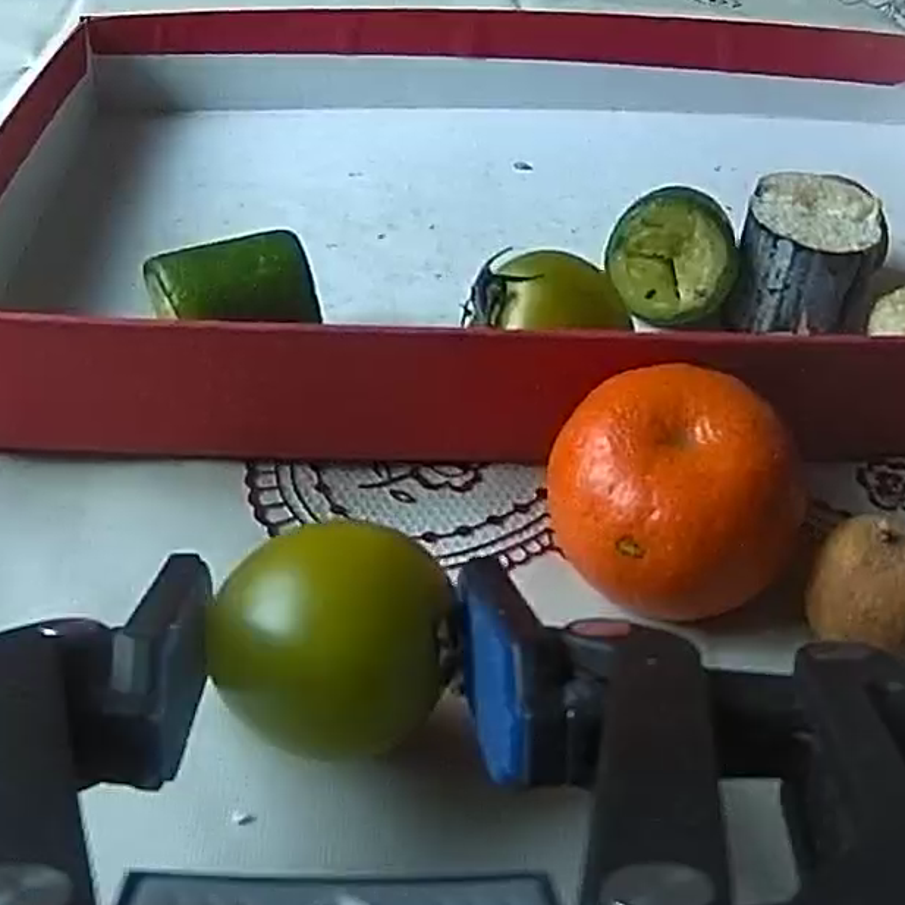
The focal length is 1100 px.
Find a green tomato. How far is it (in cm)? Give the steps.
Location: (324, 632)
Endpoints: (330, 522), (330, 756)
Span in the image = 756 − 522 = 234 px
True span ≈ 3.0 cm
Distance = focal length × true span ÷ span in the image = 1100 × 3.0 ÷ 234 = 14.1 cm
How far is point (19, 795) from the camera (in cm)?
7.3
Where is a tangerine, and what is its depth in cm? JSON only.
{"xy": [675, 474], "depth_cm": 16.6}
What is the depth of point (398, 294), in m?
0.26
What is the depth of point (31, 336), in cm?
19.5
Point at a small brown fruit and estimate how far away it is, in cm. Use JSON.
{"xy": [879, 580], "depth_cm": 15.5}
